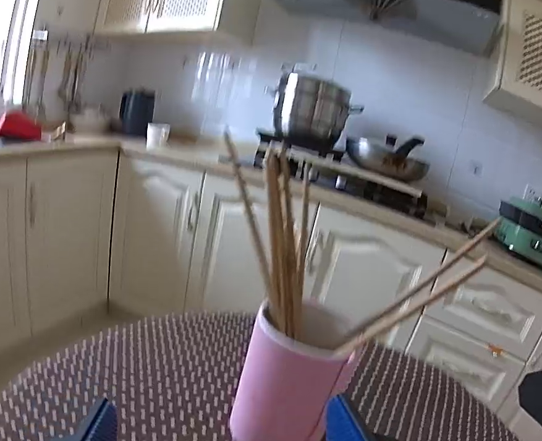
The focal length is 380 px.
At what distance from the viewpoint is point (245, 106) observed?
77.39 inches

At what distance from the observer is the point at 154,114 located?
7.069 feet

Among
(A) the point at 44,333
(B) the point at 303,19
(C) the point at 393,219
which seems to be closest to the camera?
(C) the point at 393,219

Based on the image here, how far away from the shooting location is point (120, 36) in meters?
1.92

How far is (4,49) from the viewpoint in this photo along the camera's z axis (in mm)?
1454

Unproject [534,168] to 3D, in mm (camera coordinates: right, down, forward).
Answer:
(1282, -328, 1524)

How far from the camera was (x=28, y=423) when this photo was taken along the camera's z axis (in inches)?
10.07

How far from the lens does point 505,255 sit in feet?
3.77

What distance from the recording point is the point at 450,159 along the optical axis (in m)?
1.67

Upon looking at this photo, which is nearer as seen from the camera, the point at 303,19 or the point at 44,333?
the point at 44,333

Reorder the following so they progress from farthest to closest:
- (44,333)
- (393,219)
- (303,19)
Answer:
(303,19) → (44,333) → (393,219)

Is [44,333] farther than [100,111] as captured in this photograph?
No

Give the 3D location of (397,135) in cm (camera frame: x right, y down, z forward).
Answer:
(60.6, -42.6, 172.9)

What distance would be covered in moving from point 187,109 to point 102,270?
1013 millimetres

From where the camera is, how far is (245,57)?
1925 millimetres

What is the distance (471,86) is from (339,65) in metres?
0.65

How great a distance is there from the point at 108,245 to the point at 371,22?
5.580ft

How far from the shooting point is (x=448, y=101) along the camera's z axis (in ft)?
5.35

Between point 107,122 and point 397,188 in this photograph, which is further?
point 107,122

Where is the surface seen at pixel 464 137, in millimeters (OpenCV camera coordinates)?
(923, -435, 1632)

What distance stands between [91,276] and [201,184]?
723 millimetres

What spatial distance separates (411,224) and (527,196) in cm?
94.4

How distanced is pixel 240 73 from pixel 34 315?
157.2 centimetres
